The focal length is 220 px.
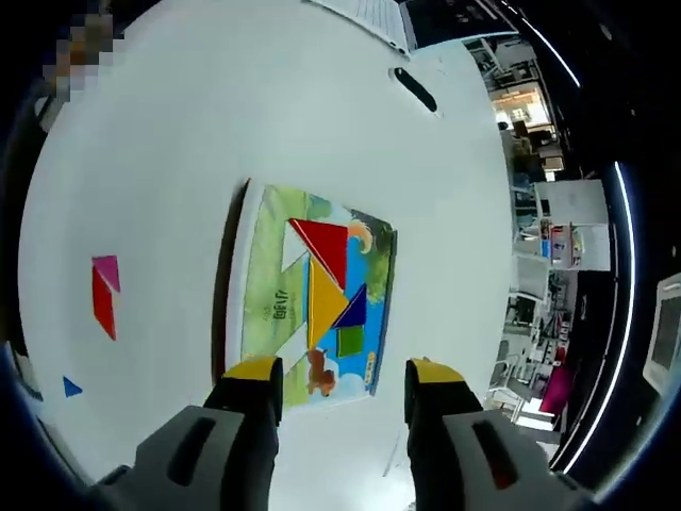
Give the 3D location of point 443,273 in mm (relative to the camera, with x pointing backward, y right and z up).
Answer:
(-363, 173, -28)

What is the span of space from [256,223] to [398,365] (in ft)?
0.903

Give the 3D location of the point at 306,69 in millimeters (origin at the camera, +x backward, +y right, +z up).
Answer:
(-204, -45, 231)

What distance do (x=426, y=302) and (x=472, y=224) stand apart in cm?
24.8

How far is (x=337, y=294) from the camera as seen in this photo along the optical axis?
20.9 cm

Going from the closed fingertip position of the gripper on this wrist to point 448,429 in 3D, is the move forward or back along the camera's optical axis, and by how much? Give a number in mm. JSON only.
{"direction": "back", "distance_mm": 78}

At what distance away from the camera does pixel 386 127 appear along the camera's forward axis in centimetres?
28.1

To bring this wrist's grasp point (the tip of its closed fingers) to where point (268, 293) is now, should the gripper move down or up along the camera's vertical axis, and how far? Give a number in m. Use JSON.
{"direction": "up", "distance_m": 0.026}

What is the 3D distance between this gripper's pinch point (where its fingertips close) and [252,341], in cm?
9.0

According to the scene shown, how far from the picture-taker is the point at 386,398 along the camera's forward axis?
0.945 feet

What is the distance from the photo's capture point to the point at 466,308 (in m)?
0.432

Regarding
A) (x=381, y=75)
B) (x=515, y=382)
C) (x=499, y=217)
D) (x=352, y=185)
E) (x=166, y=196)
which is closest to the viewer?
(x=166, y=196)

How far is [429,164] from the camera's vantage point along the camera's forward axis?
340mm

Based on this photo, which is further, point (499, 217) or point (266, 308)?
point (499, 217)

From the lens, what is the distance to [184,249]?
15.0 centimetres

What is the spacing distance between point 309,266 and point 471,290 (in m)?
0.416

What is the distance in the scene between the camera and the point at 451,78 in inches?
18.60

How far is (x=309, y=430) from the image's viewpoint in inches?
8.35

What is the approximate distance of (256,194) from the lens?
0.165 m

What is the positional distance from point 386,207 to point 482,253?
14.36 inches

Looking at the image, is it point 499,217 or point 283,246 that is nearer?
point 283,246

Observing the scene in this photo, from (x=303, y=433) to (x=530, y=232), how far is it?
16.225ft

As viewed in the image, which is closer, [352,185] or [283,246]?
[283,246]

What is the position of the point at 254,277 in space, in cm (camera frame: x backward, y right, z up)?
(-16.4, -6.8, -1.6)

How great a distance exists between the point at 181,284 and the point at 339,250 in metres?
0.146

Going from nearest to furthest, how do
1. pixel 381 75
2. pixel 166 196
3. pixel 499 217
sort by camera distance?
pixel 166 196 < pixel 381 75 < pixel 499 217

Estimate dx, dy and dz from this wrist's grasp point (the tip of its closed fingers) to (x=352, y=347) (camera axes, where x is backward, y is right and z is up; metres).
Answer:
(-0.090, -0.002, -0.038)
